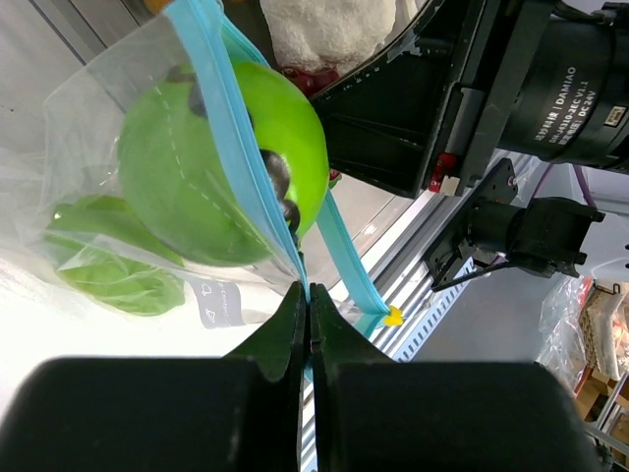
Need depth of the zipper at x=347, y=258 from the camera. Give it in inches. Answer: 7 in
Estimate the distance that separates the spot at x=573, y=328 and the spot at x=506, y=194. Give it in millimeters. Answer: 370 mm
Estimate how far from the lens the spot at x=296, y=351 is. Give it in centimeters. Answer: 8 cm
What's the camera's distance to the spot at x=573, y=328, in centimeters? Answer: 73 cm
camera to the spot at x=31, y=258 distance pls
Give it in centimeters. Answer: 25 cm
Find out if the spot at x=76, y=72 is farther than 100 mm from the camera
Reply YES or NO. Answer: YES
